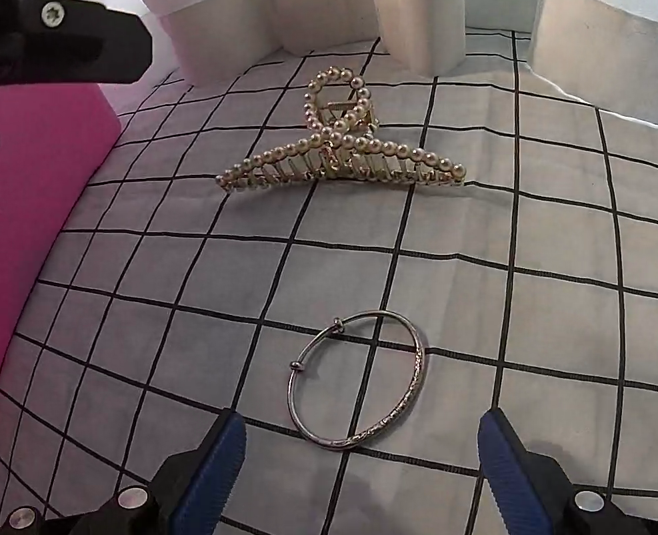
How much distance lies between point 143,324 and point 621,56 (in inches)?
10.73

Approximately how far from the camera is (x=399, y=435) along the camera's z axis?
13.0 cm

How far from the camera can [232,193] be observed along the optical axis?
8.41 inches

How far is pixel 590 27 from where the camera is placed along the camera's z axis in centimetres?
14.8

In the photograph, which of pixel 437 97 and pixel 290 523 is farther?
pixel 437 97

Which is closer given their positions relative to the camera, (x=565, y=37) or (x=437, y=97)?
(x=565, y=37)

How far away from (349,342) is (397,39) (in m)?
0.19

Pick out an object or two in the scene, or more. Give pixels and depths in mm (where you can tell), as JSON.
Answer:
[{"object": "black-grid cloth", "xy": [627, 300], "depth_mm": 131}, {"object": "thin silver bangle", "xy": [360, 380]}]

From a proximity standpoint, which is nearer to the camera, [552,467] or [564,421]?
[552,467]

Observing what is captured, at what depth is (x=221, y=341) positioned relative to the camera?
16.8 centimetres

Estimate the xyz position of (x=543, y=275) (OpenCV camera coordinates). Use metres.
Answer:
(0.084, 0.001, 0.147)

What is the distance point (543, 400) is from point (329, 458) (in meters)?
0.08

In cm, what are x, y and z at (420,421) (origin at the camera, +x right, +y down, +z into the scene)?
(3.1, 5.2, 13.1)

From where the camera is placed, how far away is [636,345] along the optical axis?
0.12 metres

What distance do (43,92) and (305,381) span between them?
9.22 inches

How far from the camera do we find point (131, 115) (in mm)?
305

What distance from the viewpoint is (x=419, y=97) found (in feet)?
0.71

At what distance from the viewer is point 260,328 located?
16.6 centimetres
